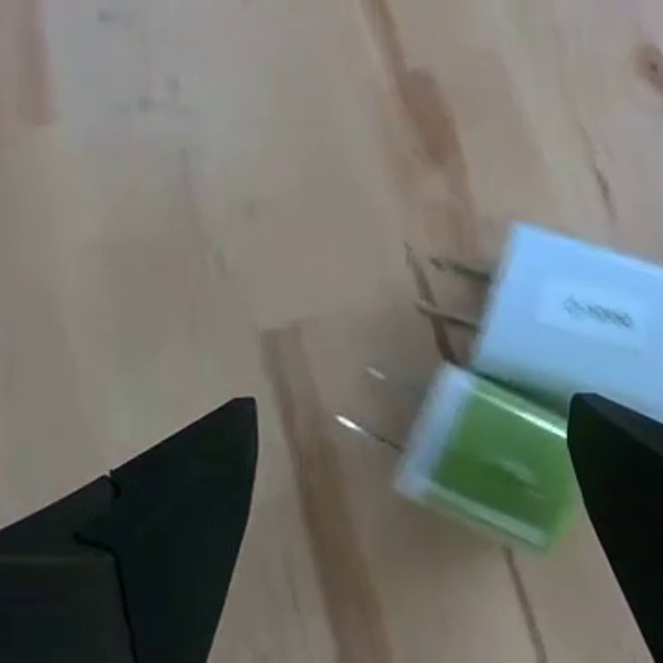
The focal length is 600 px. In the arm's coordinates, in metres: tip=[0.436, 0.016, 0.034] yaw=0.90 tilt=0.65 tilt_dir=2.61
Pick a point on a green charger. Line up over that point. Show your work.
Green charger: at (496, 457)
Going straight down, the gripper lands at: (431, 434)
Offset right in the image ≈ 0.012 m
Offset up in the image ≈ -0.004 m
Image right, in the arm's axes = (cos(yaw), sin(yaw)) = (cos(0.90), sin(0.90)) = (0.622, 0.783)
Image up, in the arm's axes = (-sin(yaw), cos(yaw)) = (-0.783, 0.622)
Move = offset right · image right + offset up · image up = 0.012 · (0.622, 0.783) + (-0.004) · (-0.783, 0.622) = (0.011, 0.007) m
Goal = tip + move = (0.436, 0.016) + (0.011, 0.007) = (0.447, 0.023) m
Distance to move = √(0.011² + 0.007²) = 0.013 m
Lined up already (within 0.02 m)? 0.013 < 0.02, so yes
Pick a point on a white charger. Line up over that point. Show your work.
White charger: at (595, 330)
Going straight down, the gripper lands at: (431, 434)
Offset right in the image ≈ 0.035 m
Offset up in the image ≈ 0.023 m
Image right, in the arm's axes = (cos(yaw), sin(yaw)) = (cos(0.90), sin(0.90)) = (0.622, 0.783)
Image up, in the arm's axes = (-sin(yaw), cos(yaw)) = (-0.783, 0.622)
Move = offset right · image right + offset up · image up = 0.035 · (0.622, 0.783) + 0.023 · (-0.783, 0.622) = (0.004, 0.042) m
Goal = tip + move = (0.436, 0.016) + (0.004, 0.042) = (0.440, 0.058) m
Distance to move = √(0.004² + 0.042²) = 0.042 m
Lined up already (within 0.02 m)? 0.042 ≥ 0.02, so no
